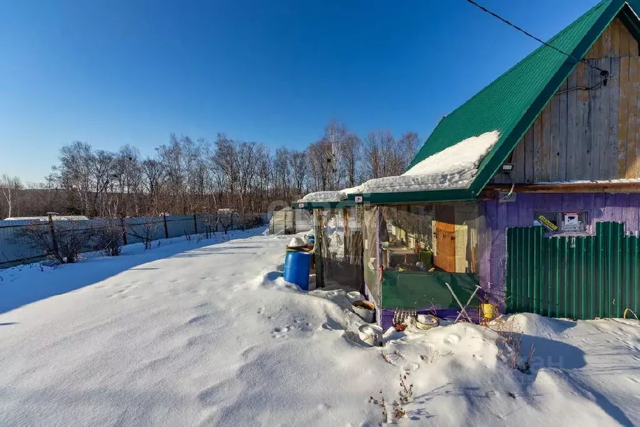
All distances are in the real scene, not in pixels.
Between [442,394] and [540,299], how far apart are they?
3.06 m

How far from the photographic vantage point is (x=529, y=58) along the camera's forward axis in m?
6.03

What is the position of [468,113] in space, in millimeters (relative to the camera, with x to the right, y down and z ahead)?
(4458, -3006, 7844)

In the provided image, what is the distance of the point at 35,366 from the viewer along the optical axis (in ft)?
10.8

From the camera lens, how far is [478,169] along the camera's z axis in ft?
14.1

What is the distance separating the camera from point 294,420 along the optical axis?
8.13ft

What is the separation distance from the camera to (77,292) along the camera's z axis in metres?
6.15

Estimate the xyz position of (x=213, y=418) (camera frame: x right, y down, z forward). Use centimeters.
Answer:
(-101, 193, 247)

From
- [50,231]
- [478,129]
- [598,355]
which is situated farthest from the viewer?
[50,231]

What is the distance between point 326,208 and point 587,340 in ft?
17.4

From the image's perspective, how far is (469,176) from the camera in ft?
14.2

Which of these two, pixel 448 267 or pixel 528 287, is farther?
pixel 448 267

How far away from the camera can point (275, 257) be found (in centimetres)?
964

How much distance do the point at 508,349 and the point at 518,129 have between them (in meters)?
3.18

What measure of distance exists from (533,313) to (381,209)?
3041mm

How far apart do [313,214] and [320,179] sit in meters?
26.5

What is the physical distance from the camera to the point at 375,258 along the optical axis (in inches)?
213

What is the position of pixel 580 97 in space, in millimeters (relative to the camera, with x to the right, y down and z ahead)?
(4403, -1948, 4422)

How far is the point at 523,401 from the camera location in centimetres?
273

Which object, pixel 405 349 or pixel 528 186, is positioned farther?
pixel 528 186

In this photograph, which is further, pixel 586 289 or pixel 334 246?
pixel 334 246

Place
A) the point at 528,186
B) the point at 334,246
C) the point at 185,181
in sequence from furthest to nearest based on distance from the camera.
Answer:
1. the point at 185,181
2. the point at 334,246
3. the point at 528,186

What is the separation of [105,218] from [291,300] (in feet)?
44.8
